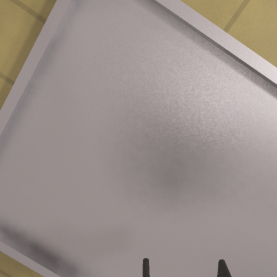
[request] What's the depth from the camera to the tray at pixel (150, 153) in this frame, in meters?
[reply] 0.201 meters
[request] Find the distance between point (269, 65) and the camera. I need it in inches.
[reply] 6.8 inches
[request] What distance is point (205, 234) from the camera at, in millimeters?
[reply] 213 millimeters
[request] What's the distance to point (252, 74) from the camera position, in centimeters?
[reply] 18.4 centimeters
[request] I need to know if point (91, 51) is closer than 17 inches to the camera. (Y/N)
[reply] Y
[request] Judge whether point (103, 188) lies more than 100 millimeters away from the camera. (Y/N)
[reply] Y
